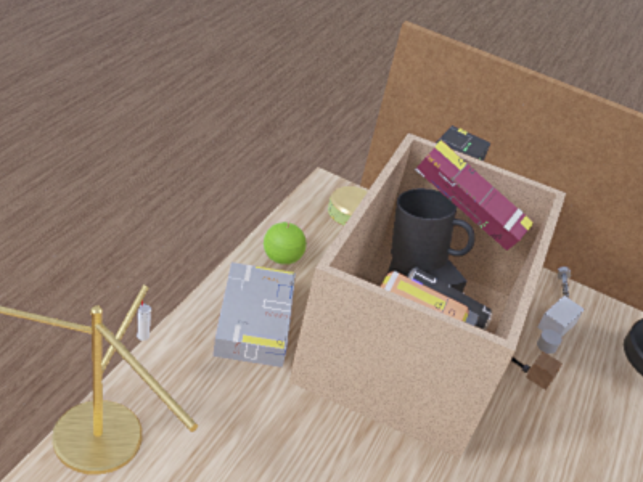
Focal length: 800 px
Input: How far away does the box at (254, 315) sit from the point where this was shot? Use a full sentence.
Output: Seen from the camera, the box at (254, 315) lies at a depth of 1.16 metres.
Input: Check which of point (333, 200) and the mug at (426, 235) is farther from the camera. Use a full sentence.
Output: In this photo, of point (333, 200) and the mug at (426, 235), the more distant one is point (333, 200).
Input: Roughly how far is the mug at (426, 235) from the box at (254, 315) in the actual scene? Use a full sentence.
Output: Measured in 3D, the distance from the mug at (426, 235) to the box at (254, 315) is 0.28 metres.
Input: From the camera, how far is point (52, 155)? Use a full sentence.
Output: From where the picture was taken, point (52, 155) is about 2.52 metres away.
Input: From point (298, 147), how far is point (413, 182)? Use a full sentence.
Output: A straight line from point (298, 147) to point (413, 182) would be 1.53 metres long.
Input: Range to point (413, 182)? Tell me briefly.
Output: In camera coordinates, point (413, 182) has a depth of 1.31 metres.
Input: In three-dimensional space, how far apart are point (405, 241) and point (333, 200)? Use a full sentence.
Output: Taking depth into account, point (405, 241) and point (333, 200) are 0.25 metres apart.
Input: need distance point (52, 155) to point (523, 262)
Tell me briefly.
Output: As the crow flies, point (52, 155) to point (523, 262) is 1.70 metres.
